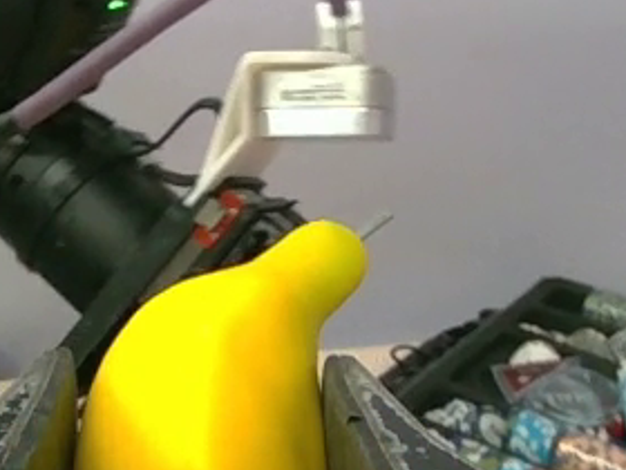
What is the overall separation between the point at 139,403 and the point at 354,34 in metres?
0.226

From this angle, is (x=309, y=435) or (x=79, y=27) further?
(x=79, y=27)

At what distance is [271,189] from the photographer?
86.0 cm

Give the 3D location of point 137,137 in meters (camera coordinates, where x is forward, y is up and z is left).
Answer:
(0.350, 0.035, 0.065)

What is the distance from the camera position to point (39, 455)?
0.348ft

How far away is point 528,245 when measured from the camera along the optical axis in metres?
0.941

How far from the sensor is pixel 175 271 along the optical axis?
315 millimetres

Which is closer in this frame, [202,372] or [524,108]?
[202,372]

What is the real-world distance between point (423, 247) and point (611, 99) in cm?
21.4

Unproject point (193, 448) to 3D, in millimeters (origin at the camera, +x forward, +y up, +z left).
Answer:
(117, -26, 15)

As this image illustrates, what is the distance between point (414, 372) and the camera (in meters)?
0.770

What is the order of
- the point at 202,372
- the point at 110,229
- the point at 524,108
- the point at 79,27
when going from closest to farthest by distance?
the point at 202,372 < the point at 79,27 < the point at 110,229 < the point at 524,108

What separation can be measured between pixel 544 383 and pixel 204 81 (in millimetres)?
360

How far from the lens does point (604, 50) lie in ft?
2.865

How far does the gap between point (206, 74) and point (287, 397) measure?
2.283 feet

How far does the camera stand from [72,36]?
0.998ft

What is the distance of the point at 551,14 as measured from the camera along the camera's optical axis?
33.39 inches

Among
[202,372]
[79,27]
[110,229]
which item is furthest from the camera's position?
[110,229]

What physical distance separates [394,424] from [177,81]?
0.708 metres

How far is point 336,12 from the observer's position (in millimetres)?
327

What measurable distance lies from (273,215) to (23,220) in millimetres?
89

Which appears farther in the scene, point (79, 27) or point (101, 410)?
point (79, 27)

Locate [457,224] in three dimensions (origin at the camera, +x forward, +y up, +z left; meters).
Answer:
(0.915, 0.009, -0.132)
